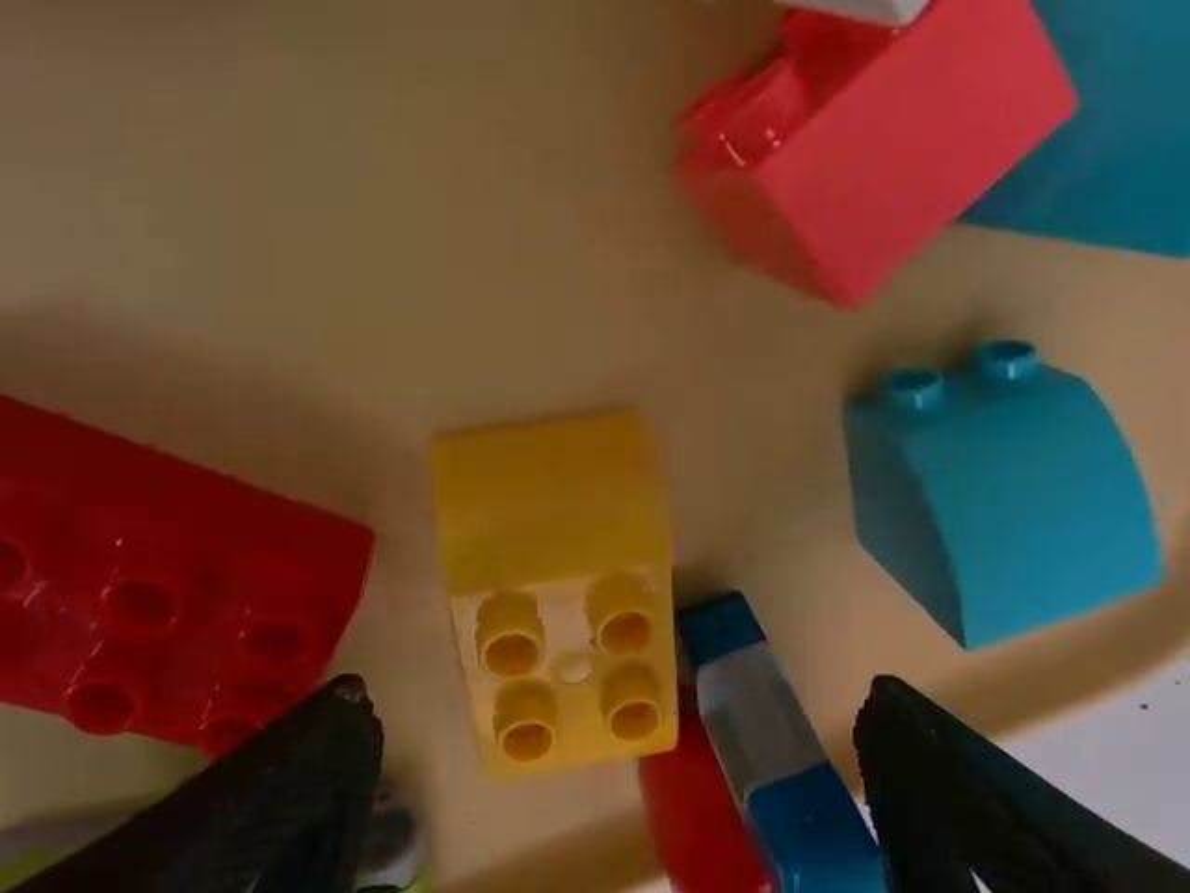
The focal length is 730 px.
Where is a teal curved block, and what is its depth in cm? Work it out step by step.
Pixel: (1004, 493)
Edge pixels: (954, 370), (1041, 627)
Size in pixels = sqrt((1041 - 954)^2 + (627 - 370)^2) = 271 px
Physical size: about 4.1 cm
Depth = focal length * physical size / size in pixels = 730 * 4.1 / 271 = 11.0 cm
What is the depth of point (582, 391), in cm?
11.3
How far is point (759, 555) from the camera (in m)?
0.131
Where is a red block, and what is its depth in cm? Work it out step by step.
Pixel: (168, 577)
Edge pixels: (96, 734), (192, 464)
Size in pixels = sqrt((192 - 96)^2 + (734 - 464)^2) = 287 px
Physical size: about 3.7 cm
Depth = focal length * physical size / size in pixels = 730 * 3.7 / 287 = 9.4 cm
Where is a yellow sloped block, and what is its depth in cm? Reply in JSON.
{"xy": [556, 585], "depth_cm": 9.9}
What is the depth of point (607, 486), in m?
0.104
